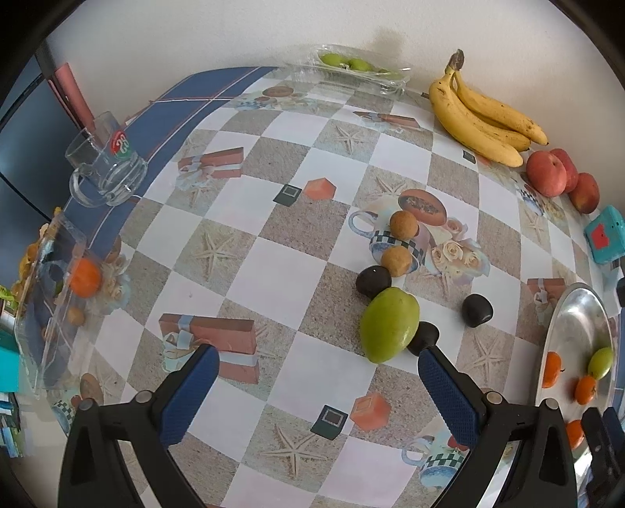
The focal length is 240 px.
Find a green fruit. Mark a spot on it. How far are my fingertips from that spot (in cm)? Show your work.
Where the fingertips would meet: pixel (316, 337), depth ≈ 13.1 cm
Green fruit: pixel (389, 321), depth ≈ 14.5 cm
Forward = object depth − fingertip depth = 14.5 − 13.1 = 1.4 cm
Right of the fingertips ≈ 4.6 cm
Down from the fingertips ≈ -0.5 cm
Distance = √(forward² + right² + down²) = √(1.4² + 4.6² + (-0.5)²) = 4.8 cm
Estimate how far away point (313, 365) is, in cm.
16.9
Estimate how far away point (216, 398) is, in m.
0.16
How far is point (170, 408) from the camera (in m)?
0.06
